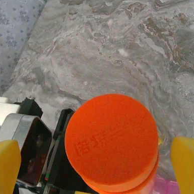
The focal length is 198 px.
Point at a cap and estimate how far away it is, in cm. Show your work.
Location: (110, 136)
Endpoints: (64, 143), (158, 143)
Size in pixels = 158 - 64 = 94 px
Physical size ≈ 4.6 cm
Distance from the camera = focal length * physical size / size in pixels = 198 * 4.6 / 94 = 9.7 cm
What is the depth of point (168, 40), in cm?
38.7
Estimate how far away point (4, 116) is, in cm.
15.4
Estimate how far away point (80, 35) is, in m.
0.561
